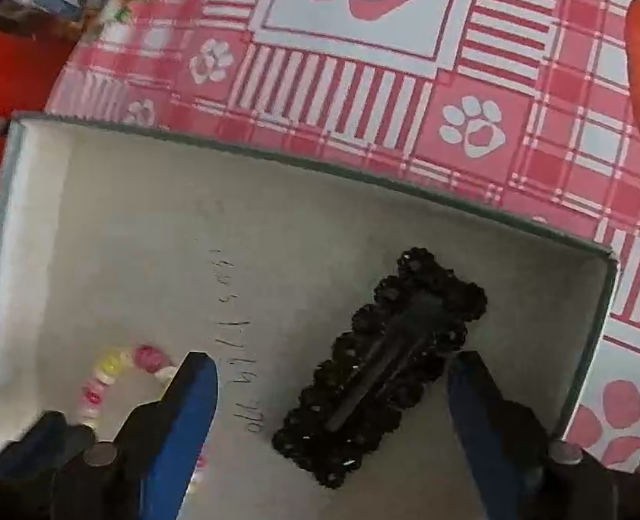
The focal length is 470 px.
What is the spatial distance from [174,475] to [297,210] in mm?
85

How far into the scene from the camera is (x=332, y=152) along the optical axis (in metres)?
0.14

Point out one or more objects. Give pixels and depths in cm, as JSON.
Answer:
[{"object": "black beaded hair clip", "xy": [381, 372], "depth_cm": 13.0}]

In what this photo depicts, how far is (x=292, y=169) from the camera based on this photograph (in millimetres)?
122

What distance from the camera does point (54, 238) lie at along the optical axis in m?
0.19

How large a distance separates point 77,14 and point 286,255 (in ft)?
1.55

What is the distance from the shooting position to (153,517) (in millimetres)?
70

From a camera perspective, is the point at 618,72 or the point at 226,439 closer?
the point at 618,72

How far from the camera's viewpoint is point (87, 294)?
0.18 meters

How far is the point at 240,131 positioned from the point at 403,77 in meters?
0.06

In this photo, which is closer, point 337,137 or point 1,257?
point 337,137

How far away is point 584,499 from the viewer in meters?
0.06

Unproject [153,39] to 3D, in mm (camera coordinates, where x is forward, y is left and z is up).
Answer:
(175, 71, 93)

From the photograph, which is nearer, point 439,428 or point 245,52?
point 439,428

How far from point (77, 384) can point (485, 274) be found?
0.17 metres

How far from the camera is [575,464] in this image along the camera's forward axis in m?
0.07

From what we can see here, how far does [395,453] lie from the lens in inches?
5.31

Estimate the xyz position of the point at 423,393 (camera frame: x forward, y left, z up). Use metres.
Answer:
(0.128, -0.029, -0.038)
